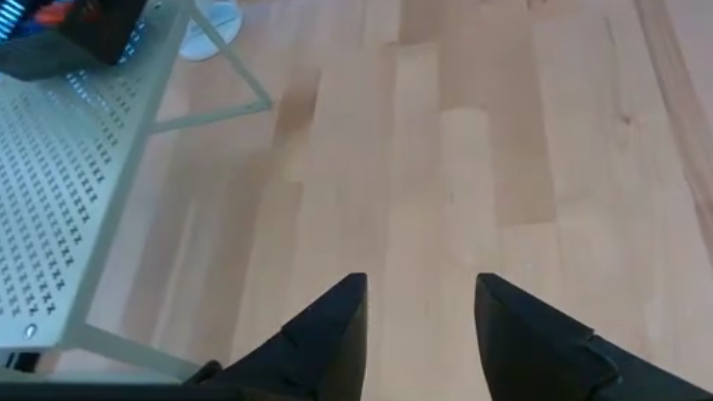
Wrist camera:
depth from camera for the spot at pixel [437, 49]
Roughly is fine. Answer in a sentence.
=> Along the camera's viewing axis, the spot at pixel [437, 49] is 0.49 metres out.
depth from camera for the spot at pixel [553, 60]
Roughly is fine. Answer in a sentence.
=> Along the camera's viewing axis, the spot at pixel [553, 60] is 0.43 metres out.
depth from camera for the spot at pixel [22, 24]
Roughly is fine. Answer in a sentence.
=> Along the camera's viewing axis, the spot at pixel [22, 24] is 0.42 metres out.
